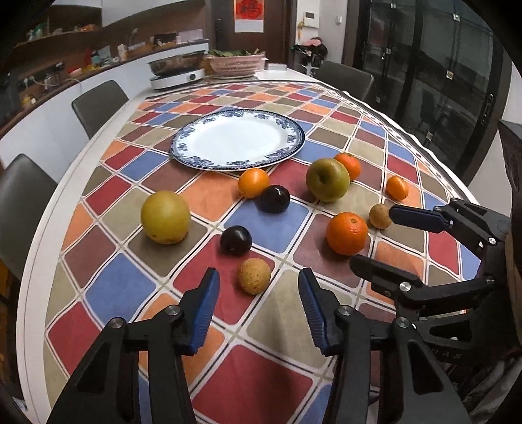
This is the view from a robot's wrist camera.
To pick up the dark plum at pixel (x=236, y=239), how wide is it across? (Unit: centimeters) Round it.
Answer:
~3 centimeters
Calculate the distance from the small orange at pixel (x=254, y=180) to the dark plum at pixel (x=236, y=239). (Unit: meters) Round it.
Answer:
~0.07 meters
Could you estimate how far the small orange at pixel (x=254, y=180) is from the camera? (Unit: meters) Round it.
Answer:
~0.21 meters
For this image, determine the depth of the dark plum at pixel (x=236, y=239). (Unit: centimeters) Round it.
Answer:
~17 centimeters
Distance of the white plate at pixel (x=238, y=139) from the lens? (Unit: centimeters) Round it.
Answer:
~31 centimeters
